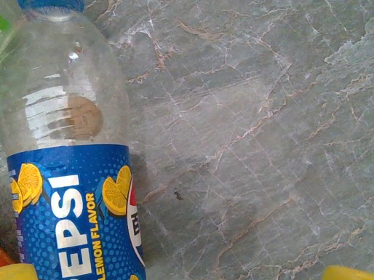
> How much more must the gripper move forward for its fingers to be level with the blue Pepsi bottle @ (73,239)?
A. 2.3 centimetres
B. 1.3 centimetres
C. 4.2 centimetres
A
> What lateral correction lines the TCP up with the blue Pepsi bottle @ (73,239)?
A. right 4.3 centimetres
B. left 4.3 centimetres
B
